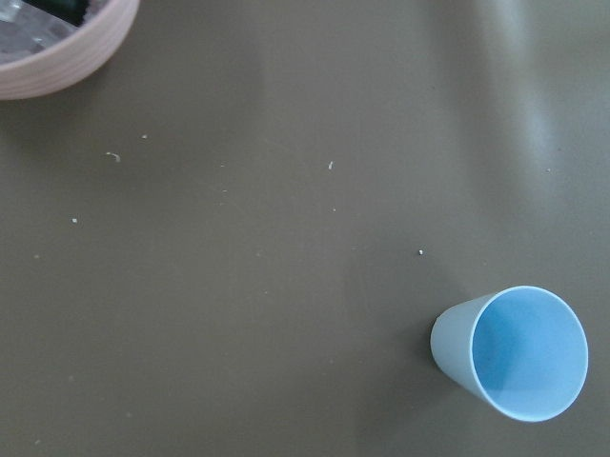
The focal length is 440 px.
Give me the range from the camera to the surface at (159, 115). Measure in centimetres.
33.1 centimetres, roughly.

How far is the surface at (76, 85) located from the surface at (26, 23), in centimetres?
5.1 centimetres or so.

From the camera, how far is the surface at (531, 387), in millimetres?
It's about 281 millimetres away.

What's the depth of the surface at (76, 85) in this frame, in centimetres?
Approximately 32.6 centimetres.

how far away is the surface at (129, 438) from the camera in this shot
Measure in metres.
Roughly 0.288 metres.

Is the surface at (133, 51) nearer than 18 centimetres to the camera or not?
no

